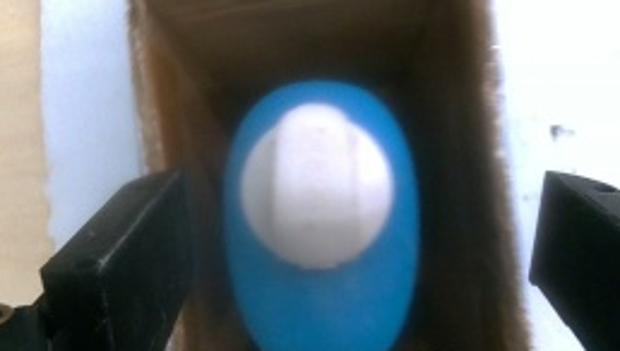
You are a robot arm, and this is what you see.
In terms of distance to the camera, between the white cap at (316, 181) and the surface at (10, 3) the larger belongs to the surface at (10, 3).
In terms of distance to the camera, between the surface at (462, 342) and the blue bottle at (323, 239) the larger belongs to the surface at (462, 342).
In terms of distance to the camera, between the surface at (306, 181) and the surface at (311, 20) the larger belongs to the surface at (311, 20).
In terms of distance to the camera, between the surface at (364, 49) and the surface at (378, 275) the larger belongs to the surface at (364, 49).
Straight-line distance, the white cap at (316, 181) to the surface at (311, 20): 3 in.
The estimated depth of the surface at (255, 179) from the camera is 4 in.
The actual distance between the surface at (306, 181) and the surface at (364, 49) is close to 4 in.
